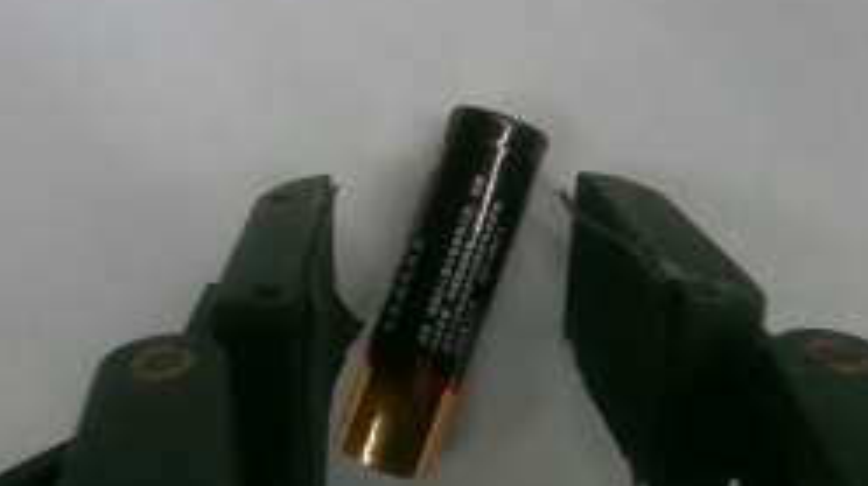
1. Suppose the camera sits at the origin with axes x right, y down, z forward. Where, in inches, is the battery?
0.3, -0.1, 3.9
